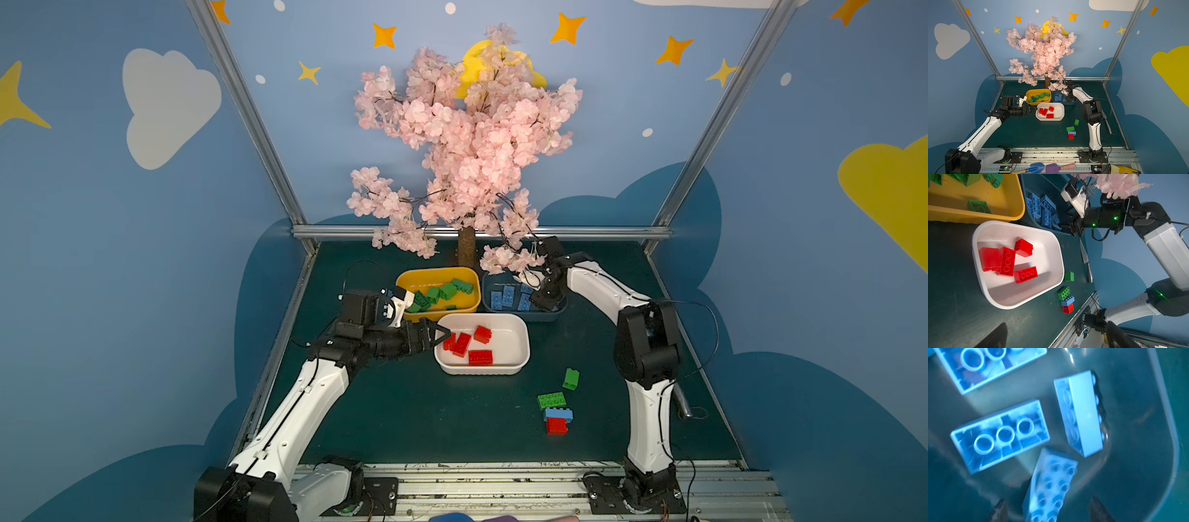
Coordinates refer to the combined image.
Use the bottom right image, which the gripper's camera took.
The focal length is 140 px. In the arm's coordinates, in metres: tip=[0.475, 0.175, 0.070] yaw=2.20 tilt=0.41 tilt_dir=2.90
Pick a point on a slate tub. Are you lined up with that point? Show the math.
Slate tub: at (1170, 439)
Spot straight below the gripper: (1031, 475)
Gap right in the image ≈ 0.095 m
Gap up in the image ≈ 0.037 m
Image right, in the arm's axes = (cos(yaw), sin(yaw)) = (cos(2.20), sin(2.20)) = (-0.589, 0.808)
Image up, in the arm's axes = (-sin(yaw), cos(yaw)) = (-0.808, -0.589)
Move = gap right × image right + gap up × image up = 0.095 × (-0.589, 0.808) + 0.037 × (-0.808, -0.589) = (-0.086, 0.055) m
New position = tip + move = (0.475, 0.175) + (-0.086, 0.055) = (0.389, 0.230) m
Distance to move = √((-0.086)² + 0.055²) = 0.102 m
Lined up (within 0.02 m)? 0.102 ≥ 0.02, so no
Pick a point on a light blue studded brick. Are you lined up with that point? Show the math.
Light blue studded brick: at (1050, 487)
Spot straight below the gripper: (1031, 475)
Gap right in the image ≈ 0.016 m
Gap up in the image ≈ -0.009 m
Image right, in the arm's axes = (cos(yaw), sin(yaw)) = (cos(2.20), sin(2.20)) = (-0.589, 0.808)
Image up, in the arm's axes = (-sin(yaw), cos(yaw)) = (-0.808, -0.589)
Move = gap right × image right + gap up × image up = 0.016 × (-0.589, 0.808) + (-0.009) × (-0.808, -0.589) = (-0.002, 0.018) m
New position = tip + move = (0.475, 0.175) + (-0.002, 0.018) = (0.473, 0.193) m
Distance to move = √((-0.002)² + 0.018²) = 0.018 m
Lined up (within 0.02 m)? 0.018 < 0.02, so yes
